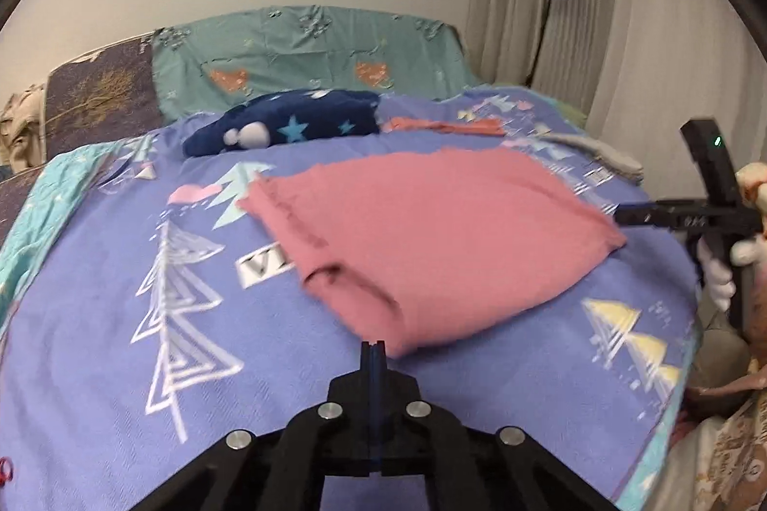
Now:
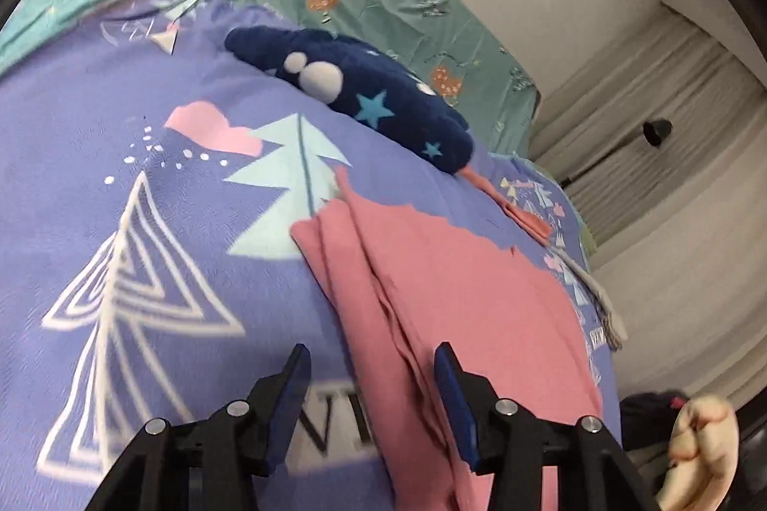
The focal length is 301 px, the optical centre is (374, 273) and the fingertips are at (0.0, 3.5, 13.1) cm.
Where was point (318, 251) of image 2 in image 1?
[250, 208]
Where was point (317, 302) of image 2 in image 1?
[254, 225]
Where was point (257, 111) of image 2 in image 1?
[215, 174]
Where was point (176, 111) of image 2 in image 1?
[171, 196]
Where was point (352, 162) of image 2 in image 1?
[278, 165]
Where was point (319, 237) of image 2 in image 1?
[249, 203]
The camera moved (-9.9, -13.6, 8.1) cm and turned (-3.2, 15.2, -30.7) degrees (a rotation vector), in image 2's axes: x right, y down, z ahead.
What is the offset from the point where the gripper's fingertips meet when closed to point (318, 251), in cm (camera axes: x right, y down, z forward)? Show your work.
Same point in image 1: (250, 208)
Lens distortion: too large to triangulate
Depth by eye ≈ 14.9 cm
Right of the camera = (x - centre x) * depth / focal length = (318 - 374) * 14.9 / 301 = -2.8 cm
Down from the camera = (y - centre y) * depth / focal length = (251 - 273) * 14.9 / 301 = -1.1 cm
From the fingertips = (right, down, depth) - fingertips = (-2.8, -1.1, 14.9) - (0.0, 3.5, 13.1) = (-2.8, -4.6, 1.8) cm
Between the fingers? no
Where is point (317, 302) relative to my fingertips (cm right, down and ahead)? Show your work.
Same point in image 1: (254, 225)
Lens distortion: too large to triangulate
Depth by eye ≈ 14.0 cm
Right of the camera = (x - centre x) * depth / focal length = (317 - 374) * 14.0 / 301 = -2.7 cm
Down from the camera = (y - centre y) * depth / focal length = (302 - 273) * 14.0 / 301 = 1.3 cm
From the fingertips = (right, down, depth) - fingertips = (-2.7, 1.3, 14.0) - (0.0, 3.5, 13.1) = (-2.7, -2.2, 0.9) cm
Between the fingers? no
